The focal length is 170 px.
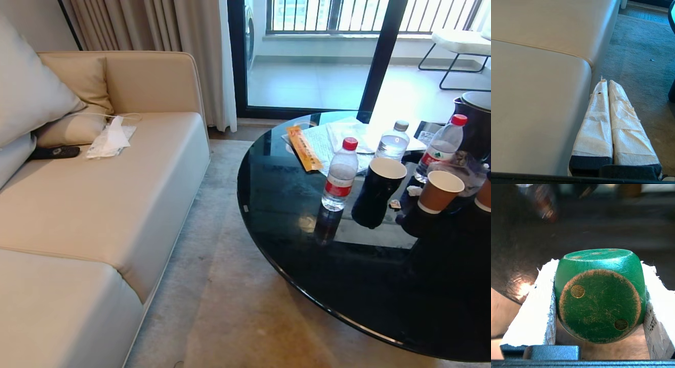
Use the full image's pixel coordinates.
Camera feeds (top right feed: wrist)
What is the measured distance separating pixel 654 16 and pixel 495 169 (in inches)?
69.66

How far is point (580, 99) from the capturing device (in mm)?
406

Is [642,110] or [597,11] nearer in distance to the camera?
[597,11]

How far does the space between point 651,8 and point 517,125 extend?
6.079 feet

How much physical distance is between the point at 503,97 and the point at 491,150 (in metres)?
0.12

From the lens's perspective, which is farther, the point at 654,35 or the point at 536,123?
the point at 654,35

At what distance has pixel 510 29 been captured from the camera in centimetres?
56.7

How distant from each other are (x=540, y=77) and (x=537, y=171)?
22.4 centimetres

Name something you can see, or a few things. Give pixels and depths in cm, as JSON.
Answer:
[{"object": "carpet", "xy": [645, 63], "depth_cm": 114.6}, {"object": "sofa", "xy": [504, 76], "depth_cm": 41.5}]

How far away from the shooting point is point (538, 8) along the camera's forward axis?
653mm

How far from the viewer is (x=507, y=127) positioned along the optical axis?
32.9cm

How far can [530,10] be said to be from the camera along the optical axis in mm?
644

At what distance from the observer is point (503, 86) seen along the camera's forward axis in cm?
39.5

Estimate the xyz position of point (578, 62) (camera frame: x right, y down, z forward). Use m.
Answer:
(-0.012, -0.086, 0.479)

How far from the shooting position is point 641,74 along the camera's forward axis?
1081 millimetres

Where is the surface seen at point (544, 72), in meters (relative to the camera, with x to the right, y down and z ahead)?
(-0.098, -0.048, 0.433)

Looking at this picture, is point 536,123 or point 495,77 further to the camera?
point 495,77

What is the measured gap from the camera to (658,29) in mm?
1433
